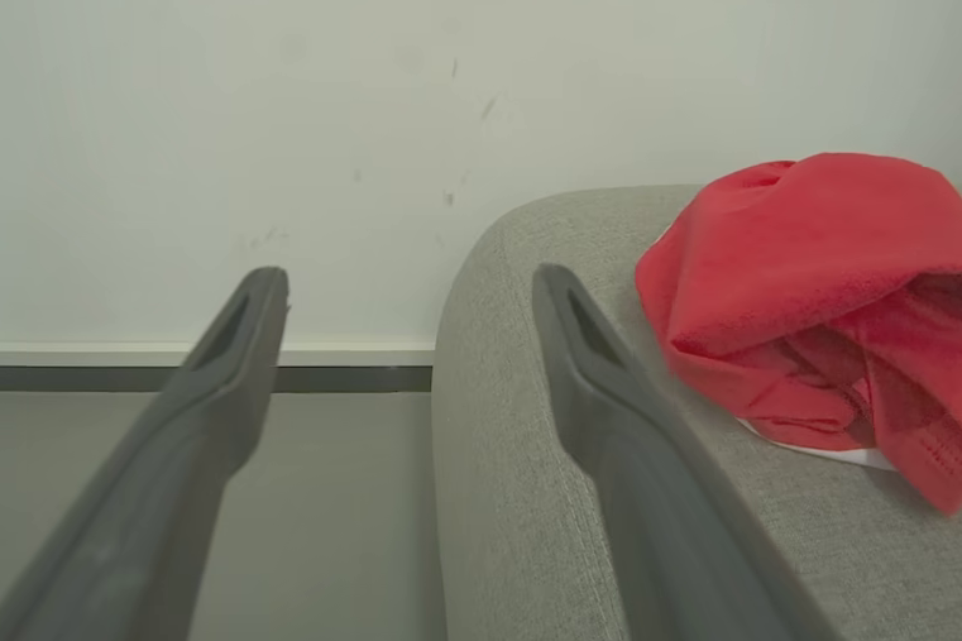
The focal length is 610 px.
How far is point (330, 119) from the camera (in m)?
0.56
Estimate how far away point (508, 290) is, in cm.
37.5
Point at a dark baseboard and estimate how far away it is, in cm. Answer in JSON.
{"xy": [326, 379], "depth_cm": 70.9}
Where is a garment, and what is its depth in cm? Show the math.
Pixel: (843, 316)
Opposite edges: (857, 449), (960, 199)
Span in the image = sqrt((960 - 857)^2 + (449 - 199)^2) = 270 px
Real span: about 10.1 cm
Distance = focal length * real span / span in the image = 610 * 10.1 / 270 = 22.8 cm
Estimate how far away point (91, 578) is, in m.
0.06
